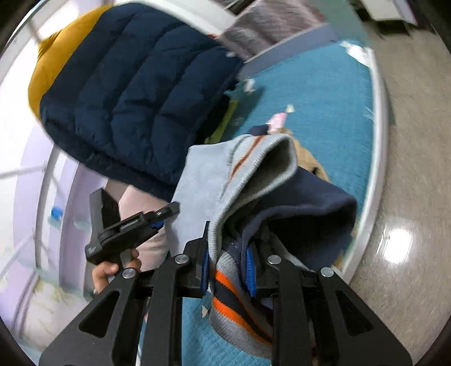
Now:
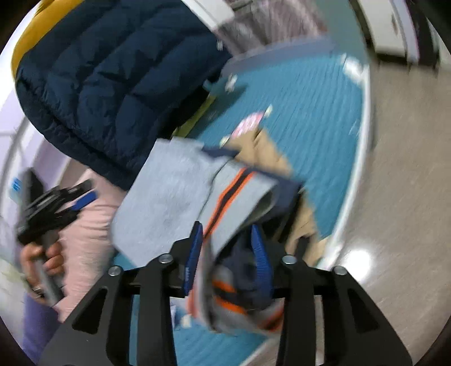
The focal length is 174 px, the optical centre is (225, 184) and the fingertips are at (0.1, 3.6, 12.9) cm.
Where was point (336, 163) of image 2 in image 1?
[357, 150]
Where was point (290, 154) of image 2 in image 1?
[315, 147]
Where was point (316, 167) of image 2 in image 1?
[339, 156]
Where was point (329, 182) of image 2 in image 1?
[352, 170]
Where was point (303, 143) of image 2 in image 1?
[325, 135]
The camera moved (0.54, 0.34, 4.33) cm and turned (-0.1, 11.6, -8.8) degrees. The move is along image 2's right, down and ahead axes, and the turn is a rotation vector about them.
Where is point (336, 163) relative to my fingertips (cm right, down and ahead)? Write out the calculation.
Same point in image 1: (357, 150)
Lens distortion: too large to triangulate
Depth ≈ 25.4 cm
Right of the camera ≈ 19.2 cm
Down from the camera ≈ -3.5 cm
From the fingertips = (right, down, depth) − fingertips = (19.2, -3.5, 25.4) − (0.1, 3.6, 12.9) = (19.1, -7.1, 12.5) cm
Between the fingers? no
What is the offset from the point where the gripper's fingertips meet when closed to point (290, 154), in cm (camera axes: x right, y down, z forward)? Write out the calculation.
Same point in image 1: (315, 147)
Lens distortion: too large to triangulate
Depth ≈ 32.4 cm
Right of the camera ≈ 12.9 cm
Down from the camera ≈ -6.0 cm
From the fingertips = (right, down, depth) − fingertips = (12.9, -6.0, 32.4) − (0.1, 3.6, 12.9) = (12.8, -9.6, 19.5) cm
Between the fingers? no
